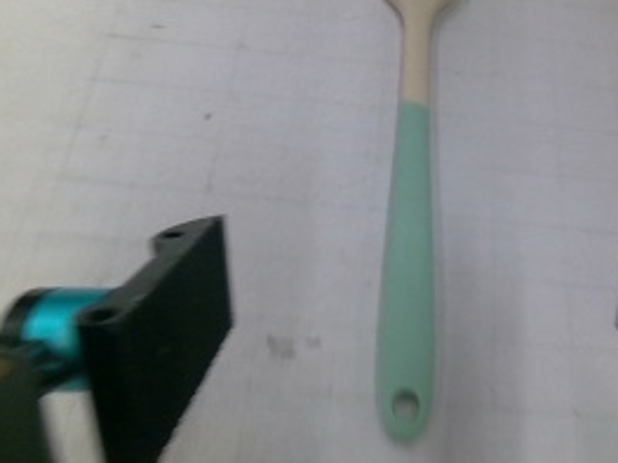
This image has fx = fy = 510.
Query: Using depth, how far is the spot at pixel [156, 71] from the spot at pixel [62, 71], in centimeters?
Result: about 3.2 centimeters
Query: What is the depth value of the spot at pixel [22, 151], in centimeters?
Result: about 18.1 centimeters
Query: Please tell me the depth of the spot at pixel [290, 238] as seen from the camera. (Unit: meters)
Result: about 0.165 meters
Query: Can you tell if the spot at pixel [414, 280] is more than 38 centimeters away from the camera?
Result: no
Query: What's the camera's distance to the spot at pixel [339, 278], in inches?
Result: about 6.3 inches
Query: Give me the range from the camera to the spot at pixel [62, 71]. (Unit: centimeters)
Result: about 19.1 centimeters
